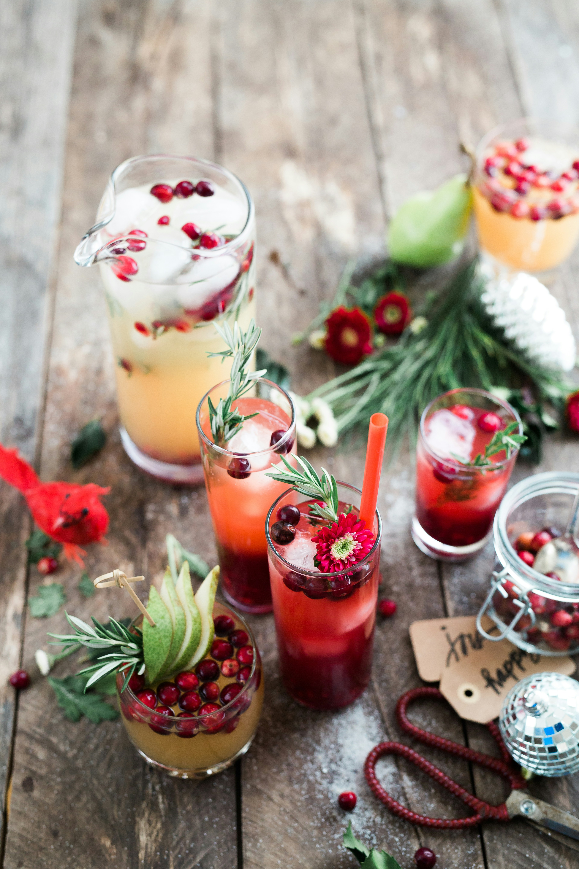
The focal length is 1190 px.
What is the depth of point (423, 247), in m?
1.02
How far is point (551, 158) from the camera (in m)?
1.03
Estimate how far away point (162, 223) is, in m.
0.80
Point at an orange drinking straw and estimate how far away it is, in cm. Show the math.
Position in the image: (373, 467)
Edge pixels: (366, 527), (379, 414)
Span in the image = sqrt((379 - 366)**2 + (527 - 414)**2) = 114 px
Physical span ~ 6.6 cm
Distance from the camera = focal length * physical span / span in the image = 1190 * 6.6 / 114 = 68.9 cm
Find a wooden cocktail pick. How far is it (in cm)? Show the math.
Position in the image: (123, 583)
Edge pixels: (103, 573), (154, 622)
Span in the image = sqrt((154 - 103)**2 + (622 - 573)**2) = 71 px
Physical span ~ 4.1 cm
Distance from the camera = focal length * physical span / span in the image = 1190 * 4.1 / 71 = 68.7 cm
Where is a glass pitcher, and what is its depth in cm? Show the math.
Position in the image: (171, 295)
Edge pixels: (163, 478), (176, 157)
Span in the image = sqrt((176 - 163)**2 + (478 - 157)**2) = 321 px
Physical span ~ 21.9 cm
Distance from the camera = focal length * physical span / span in the image = 1190 * 21.9 / 321 = 81.2 cm
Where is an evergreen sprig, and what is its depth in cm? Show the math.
Position in the image: (238, 380)
Edge pixels: (221, 445), (252, 318)
Span in the image = sqrt((252 - 221)**2 + (445 - 318)**2) = 131 px
Physical span ~ 8.3 cm
Distance from the camera = focal length * physical span / span in the image = 1190 * 8.3 / 131 = 75.4 cm
